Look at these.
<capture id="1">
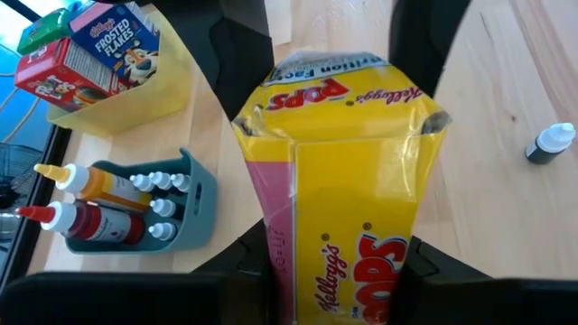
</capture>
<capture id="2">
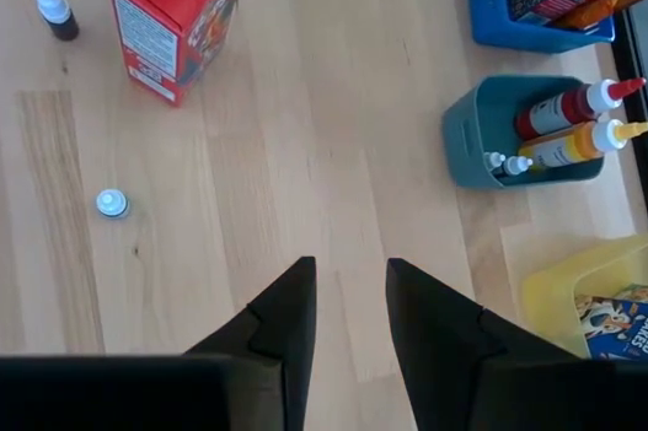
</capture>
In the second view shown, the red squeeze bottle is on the right.
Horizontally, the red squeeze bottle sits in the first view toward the left.
